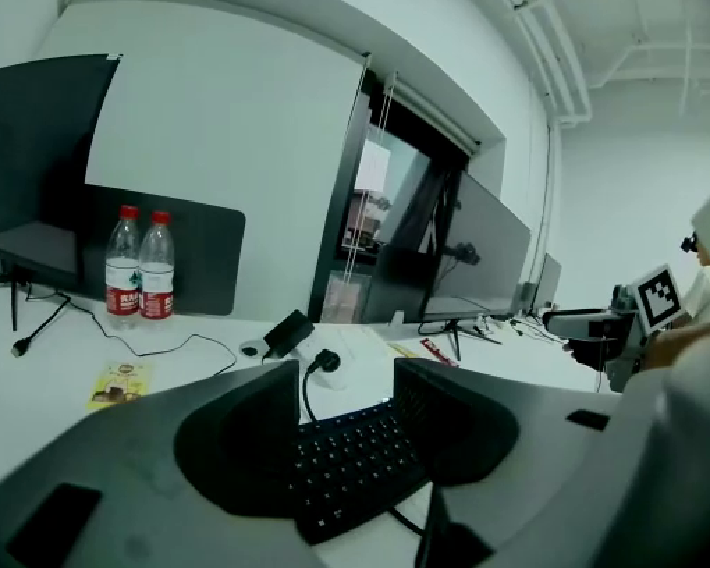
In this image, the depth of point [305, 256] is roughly 68.4 cm.
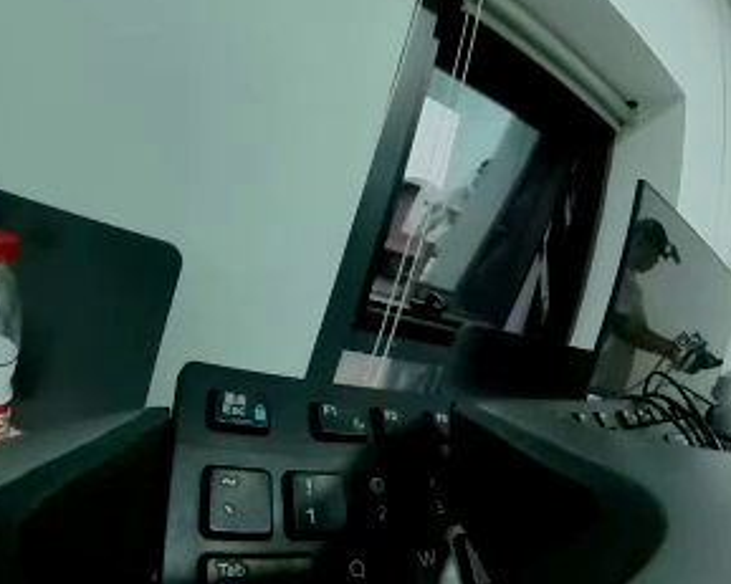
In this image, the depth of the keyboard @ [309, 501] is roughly 9.2 cm.
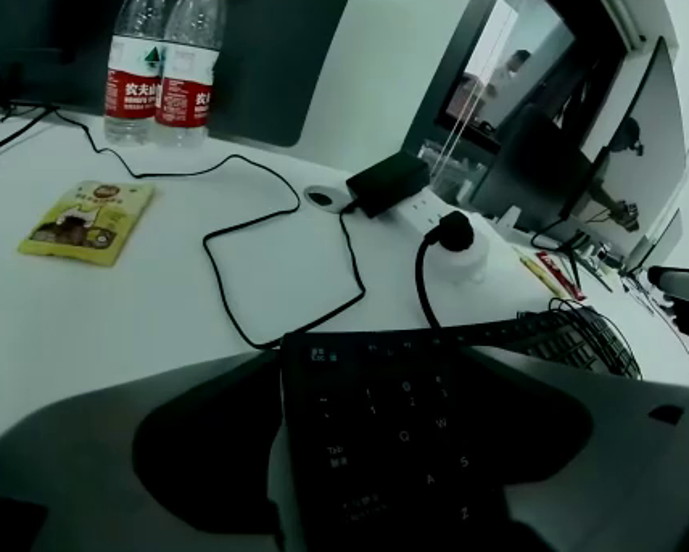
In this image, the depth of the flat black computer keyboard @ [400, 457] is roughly 8.8 cm.
